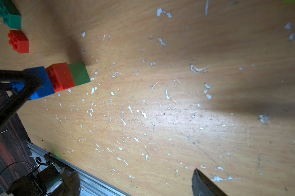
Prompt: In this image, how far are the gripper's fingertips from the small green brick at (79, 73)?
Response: 16.5 centimetres

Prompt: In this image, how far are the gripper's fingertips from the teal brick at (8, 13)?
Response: 36.3 centimetres

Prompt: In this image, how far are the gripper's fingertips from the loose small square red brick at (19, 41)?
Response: 34.4 centimetres

